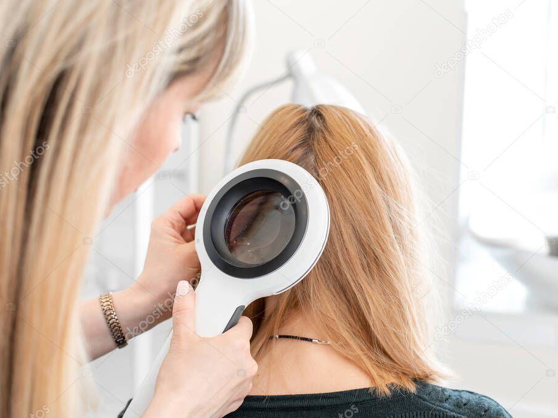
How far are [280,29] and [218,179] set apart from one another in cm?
54

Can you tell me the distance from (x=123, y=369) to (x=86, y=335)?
0.81m

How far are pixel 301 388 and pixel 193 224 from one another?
35 centimetres

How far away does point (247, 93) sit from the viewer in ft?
5.02

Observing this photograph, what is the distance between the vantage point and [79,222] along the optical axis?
0.58 metres

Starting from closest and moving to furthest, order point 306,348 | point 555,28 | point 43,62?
1. point 43,62
2. point 306,348
3. point 555,28

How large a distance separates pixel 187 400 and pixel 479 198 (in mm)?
1101

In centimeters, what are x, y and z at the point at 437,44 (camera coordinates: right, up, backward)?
(45, 46, -141)

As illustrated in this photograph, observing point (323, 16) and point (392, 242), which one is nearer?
point (392, 242)

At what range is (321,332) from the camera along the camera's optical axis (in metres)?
0.67

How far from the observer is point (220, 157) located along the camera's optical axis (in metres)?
1.76

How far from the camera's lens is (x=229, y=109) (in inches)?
68.6

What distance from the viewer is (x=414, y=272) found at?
2.43 ft

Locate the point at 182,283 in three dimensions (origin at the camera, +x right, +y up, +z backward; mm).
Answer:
(-117, -91, -619)

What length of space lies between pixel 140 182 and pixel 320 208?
2.14ft

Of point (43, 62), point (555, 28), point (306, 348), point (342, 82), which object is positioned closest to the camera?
point (43, 62)

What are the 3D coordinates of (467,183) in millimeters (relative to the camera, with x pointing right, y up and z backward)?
(530, 72, -1414)

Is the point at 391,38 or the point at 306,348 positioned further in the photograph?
the point at 391,38

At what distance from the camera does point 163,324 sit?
184cm

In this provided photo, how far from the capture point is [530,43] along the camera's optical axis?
133 cm

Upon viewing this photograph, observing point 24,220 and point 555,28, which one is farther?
point 555,28

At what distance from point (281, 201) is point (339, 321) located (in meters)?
0.18

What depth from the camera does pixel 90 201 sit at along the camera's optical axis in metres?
0.59
